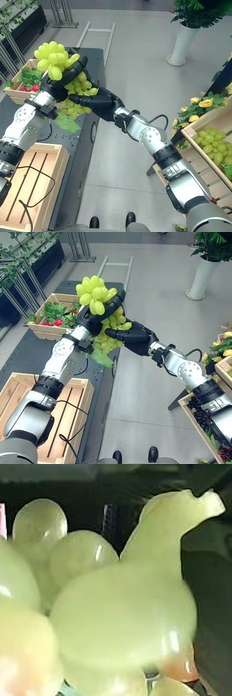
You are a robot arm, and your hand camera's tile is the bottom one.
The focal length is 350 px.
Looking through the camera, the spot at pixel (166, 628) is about 0.074 m away.
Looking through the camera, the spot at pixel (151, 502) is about 0.091 m away.
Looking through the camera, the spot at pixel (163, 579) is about 0.079 m away.
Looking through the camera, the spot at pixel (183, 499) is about 0.086 m away.
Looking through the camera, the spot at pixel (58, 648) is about 0.073 m away.
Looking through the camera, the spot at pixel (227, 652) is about 0.077 m away.
